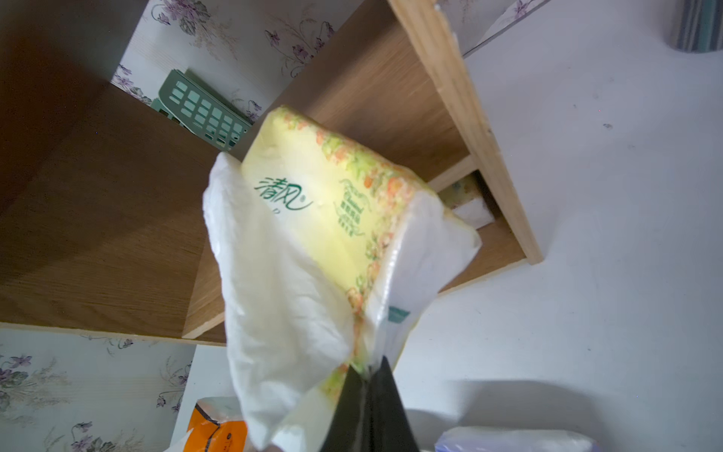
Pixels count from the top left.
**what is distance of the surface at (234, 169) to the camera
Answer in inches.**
That's 5.6 in.

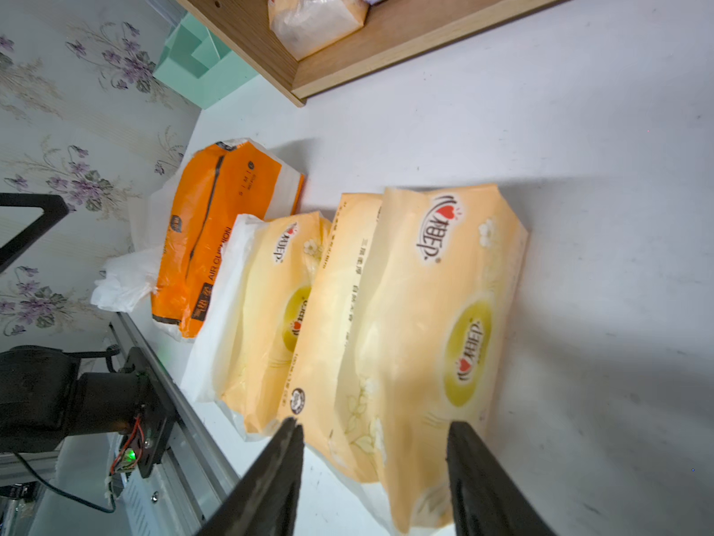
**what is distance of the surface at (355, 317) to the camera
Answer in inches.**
That's 4.9 in.

